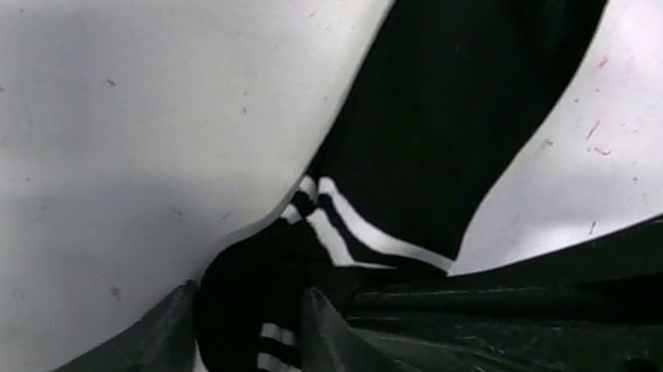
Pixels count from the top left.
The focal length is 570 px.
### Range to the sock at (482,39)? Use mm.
About 173 millimetres.

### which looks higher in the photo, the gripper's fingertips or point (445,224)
Point (445,224).

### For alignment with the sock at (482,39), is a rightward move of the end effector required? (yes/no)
Yes.

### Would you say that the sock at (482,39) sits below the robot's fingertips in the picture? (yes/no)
No.

